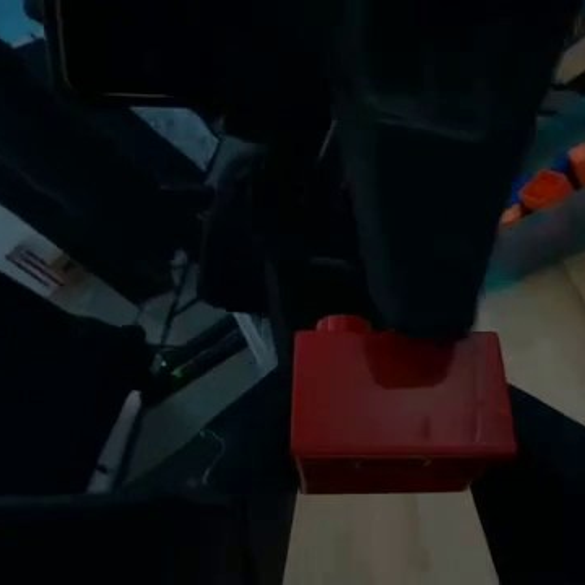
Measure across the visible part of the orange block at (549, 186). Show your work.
True size ≈ 4.1 cm
Edge pixels: (528, 208), (563, 173)
Size in pixels = sqrt((563 - 528)^2 + (208 - 173)^2) = 49 px
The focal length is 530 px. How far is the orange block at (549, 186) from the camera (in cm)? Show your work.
Depth = focal length * true size / size in pixels = 530 * 4.1 / 49 = 44.3 cm
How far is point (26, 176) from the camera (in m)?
3.22
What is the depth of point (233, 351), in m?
0.76
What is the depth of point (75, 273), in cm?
418.9
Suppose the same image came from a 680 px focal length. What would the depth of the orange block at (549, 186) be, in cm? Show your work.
Depth = focal length * true size / size in pixels = 680 * 4.1 / 49 = 56.9 cm
